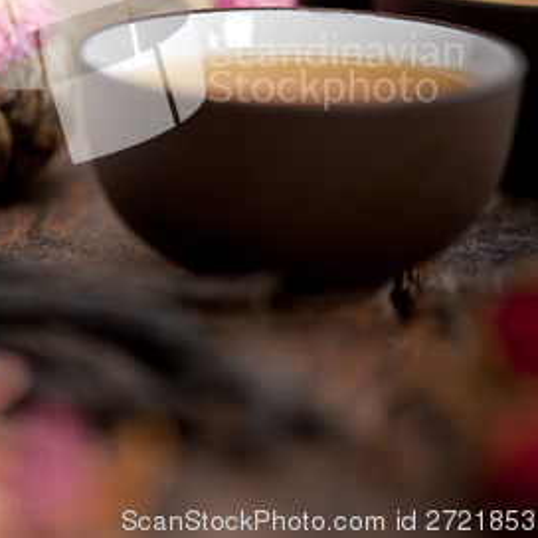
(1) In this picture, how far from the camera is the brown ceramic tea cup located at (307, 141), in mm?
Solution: 317
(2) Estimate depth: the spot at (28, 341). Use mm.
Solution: 306
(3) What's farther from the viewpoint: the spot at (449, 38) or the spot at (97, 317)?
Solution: spot at (449, 38)
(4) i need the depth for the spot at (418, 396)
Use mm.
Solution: 307
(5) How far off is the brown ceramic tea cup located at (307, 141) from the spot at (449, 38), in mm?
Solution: 46
